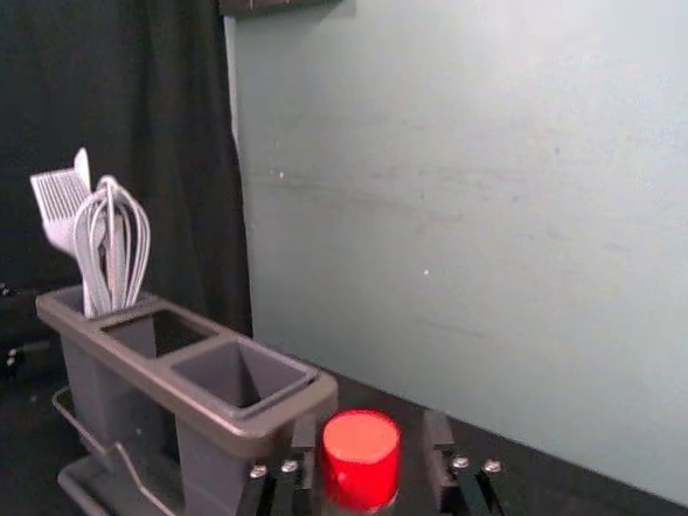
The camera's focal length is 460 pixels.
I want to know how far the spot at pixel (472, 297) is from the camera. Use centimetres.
75.2 cm.

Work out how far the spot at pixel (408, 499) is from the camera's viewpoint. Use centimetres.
36.1 cm.

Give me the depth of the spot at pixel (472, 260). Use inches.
28.9 in.

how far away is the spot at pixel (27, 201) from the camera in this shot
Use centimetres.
76.0 cm.

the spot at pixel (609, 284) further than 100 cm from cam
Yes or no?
No.

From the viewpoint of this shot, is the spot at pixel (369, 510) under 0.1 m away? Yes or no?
No.

